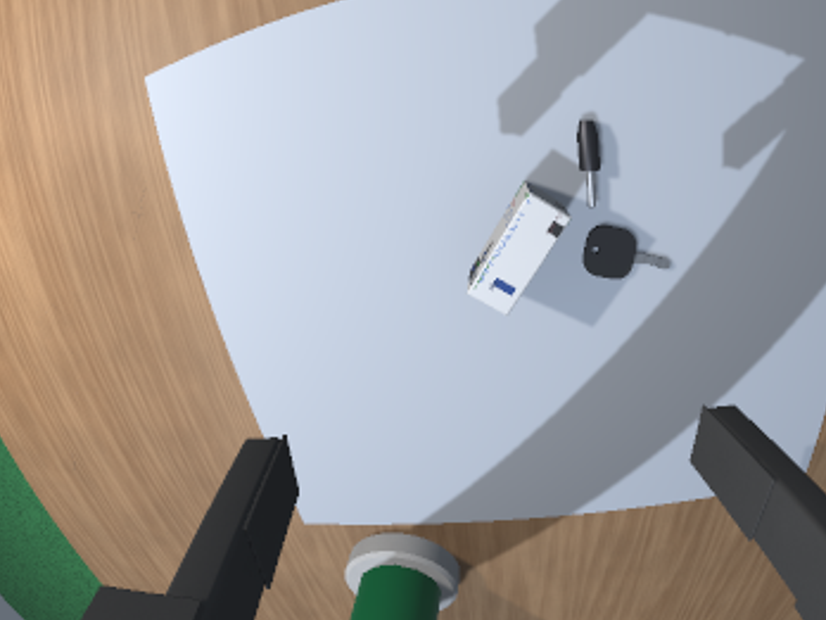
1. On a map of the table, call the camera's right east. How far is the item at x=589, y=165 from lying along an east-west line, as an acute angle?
81°
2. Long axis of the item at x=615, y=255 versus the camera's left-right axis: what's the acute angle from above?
5°
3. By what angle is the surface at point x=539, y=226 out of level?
0°
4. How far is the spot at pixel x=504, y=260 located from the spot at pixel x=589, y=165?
6.1 centimeters
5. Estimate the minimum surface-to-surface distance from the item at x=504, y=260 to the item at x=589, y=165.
1.2 centimeters
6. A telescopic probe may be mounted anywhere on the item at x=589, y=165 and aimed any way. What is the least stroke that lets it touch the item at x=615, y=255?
1.1 centimeters
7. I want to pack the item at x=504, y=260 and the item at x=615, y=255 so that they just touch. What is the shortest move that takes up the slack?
2.0 centimeters
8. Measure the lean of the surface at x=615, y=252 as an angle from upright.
90°
